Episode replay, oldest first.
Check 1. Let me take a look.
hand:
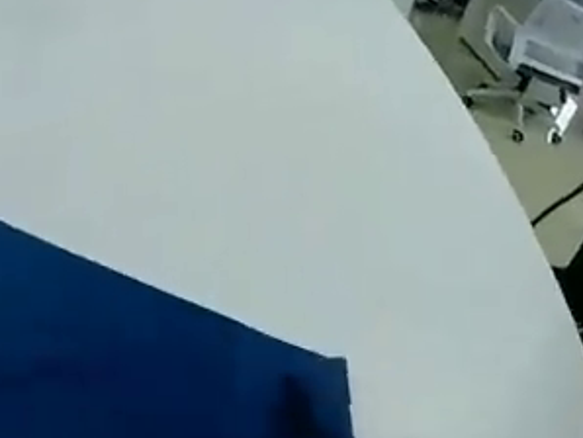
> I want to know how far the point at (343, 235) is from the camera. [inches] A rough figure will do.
8
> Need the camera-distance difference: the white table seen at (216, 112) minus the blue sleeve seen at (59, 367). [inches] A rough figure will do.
6
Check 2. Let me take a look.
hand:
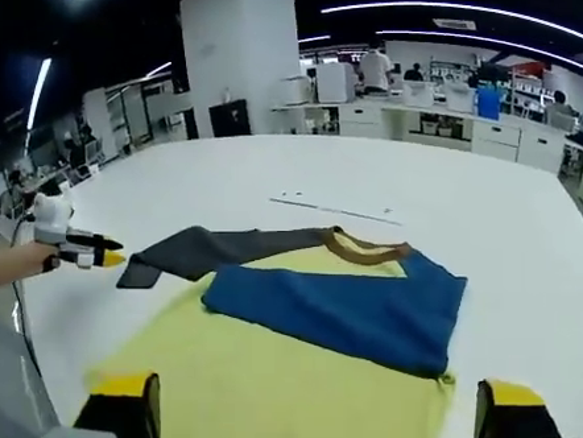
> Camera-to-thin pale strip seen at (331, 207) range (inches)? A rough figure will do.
21
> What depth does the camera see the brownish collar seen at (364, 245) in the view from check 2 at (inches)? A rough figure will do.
16
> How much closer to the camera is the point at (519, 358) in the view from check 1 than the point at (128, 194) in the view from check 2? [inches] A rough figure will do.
28
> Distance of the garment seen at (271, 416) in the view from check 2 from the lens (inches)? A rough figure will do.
8
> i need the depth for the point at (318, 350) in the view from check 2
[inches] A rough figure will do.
10
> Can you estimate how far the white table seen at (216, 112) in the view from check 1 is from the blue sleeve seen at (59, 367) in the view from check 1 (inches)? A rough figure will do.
8
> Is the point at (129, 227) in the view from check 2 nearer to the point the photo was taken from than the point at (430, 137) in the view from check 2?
yes
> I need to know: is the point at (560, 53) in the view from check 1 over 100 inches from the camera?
no
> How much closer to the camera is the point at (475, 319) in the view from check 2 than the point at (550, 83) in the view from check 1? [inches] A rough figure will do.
57
